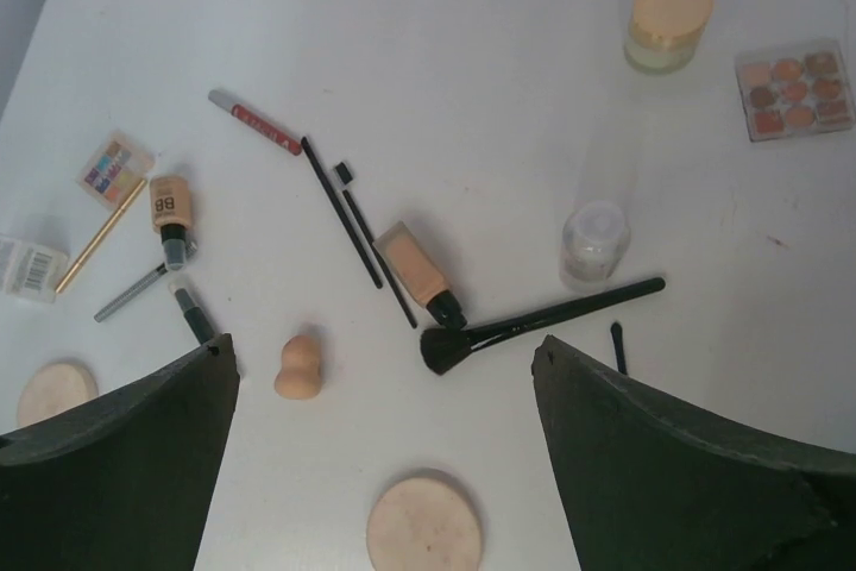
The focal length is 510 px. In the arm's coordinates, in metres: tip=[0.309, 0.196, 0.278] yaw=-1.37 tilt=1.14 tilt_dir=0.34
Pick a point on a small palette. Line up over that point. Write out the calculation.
Small palette: pixel (794, 76)
Where the gripper would land: (486, 383)
Error right in the picture ≈ 0.243 m
Error up in the picture ≈ 0.226 m
Picture right, in the arm's axes = (cos(yaw), sin(yaw)) = (cos(-1.37), sin(-1.37)) = (0.199, -0.980)
Picture up, in the arm's axes = (-sin(yaw), cos(yaw)) = (0.980, 0.199)
Move = error right × picture right + error up × picture up = 0.243 × (0.199, -0.980) + 0.226 × (0.980, 0.199) = (0.270, -0.193) m
Target = tip + move = (0.309, 0.196) + (0.270, -0.193) = (0.579, 0.003) m
Length of the move = √(0.270² + (-0.193)²) = 0.332 m
Lined up to begin with (within 0.02 m)? 0.332 ≥ 0.02, so no
